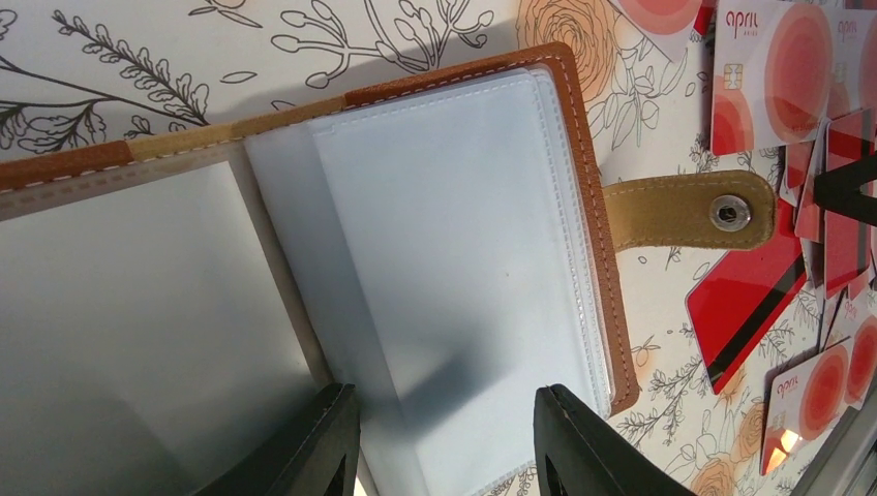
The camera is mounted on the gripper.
Poking the wallet so it drifts away from the red card at [741, 297]: left or right side, as the camera sees it?
Answer: right
Suppose the red card at [741, 297] slid a tiny bit right within the picture. Would its on-screen distance from the wallet grow?
Answer: yes
